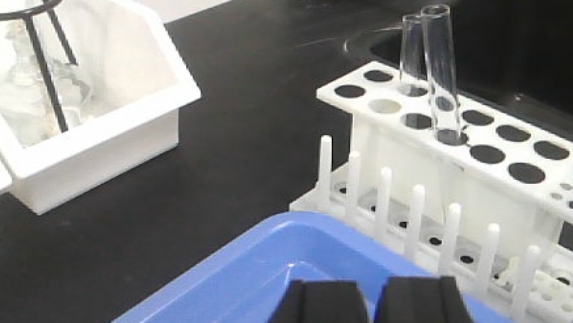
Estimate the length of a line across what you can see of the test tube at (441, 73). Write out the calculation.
Physical size ≈ 9.0 cm
Edge pixels: (433, 6), (451, 145)
Size in the image = √((451 − 433)² + (145 − 6)²) = 140 px
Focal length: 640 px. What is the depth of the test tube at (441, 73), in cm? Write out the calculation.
Depth = focal length × physical size / size in the image = 640 × 9.0 / 140 = 41.1 cm
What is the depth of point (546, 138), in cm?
43.2
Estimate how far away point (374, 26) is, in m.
0.794
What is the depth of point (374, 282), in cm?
42.2
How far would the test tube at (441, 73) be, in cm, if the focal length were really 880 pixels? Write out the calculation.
Depth = focal length × physical size / size in the image = 880 × 9.0 / 140 = 56.6 cm
